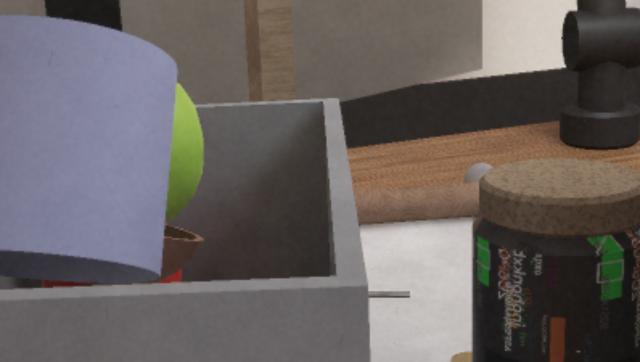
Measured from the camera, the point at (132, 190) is 343 mm away.
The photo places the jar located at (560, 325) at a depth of 363 mm.
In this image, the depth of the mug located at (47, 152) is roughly 327 mm.
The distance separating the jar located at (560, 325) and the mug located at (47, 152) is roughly 191 mm.
